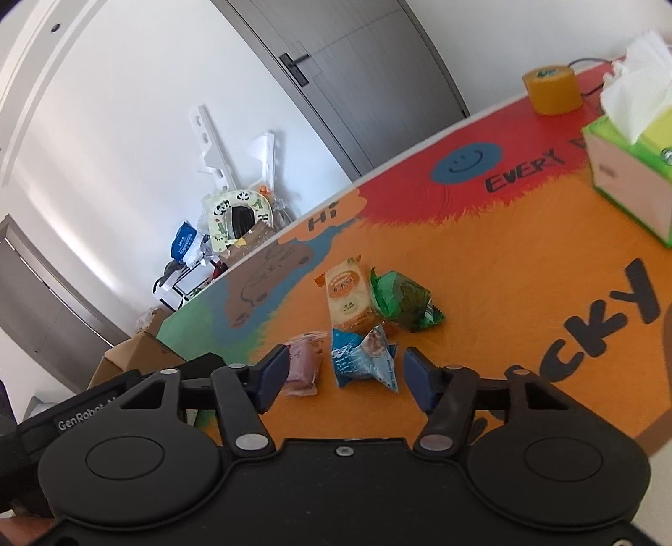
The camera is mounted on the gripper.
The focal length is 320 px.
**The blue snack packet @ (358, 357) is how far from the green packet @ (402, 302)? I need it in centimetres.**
I'd say 4.5 centimetres.

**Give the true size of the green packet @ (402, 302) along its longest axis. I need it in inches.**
Estimated 2.2 inches.

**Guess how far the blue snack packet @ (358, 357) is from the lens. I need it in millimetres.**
Maybe 193 millimetres.

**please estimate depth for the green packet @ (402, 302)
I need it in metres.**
I'd estimate 0.198 metres.

